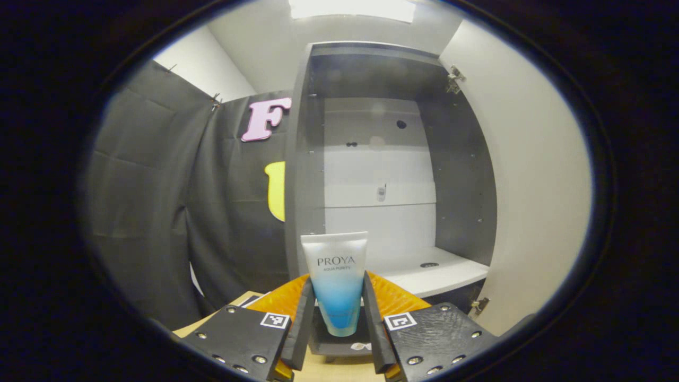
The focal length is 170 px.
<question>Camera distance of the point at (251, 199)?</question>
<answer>755 millimetres.</answer>
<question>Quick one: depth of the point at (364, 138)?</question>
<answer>552 millimetres.</answer>
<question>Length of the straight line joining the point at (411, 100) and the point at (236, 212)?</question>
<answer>1002 millimetres.</answer>
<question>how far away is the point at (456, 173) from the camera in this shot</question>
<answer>372 millimetres.</answer>
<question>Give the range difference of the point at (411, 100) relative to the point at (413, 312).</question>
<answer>494 millimetres.</answer>
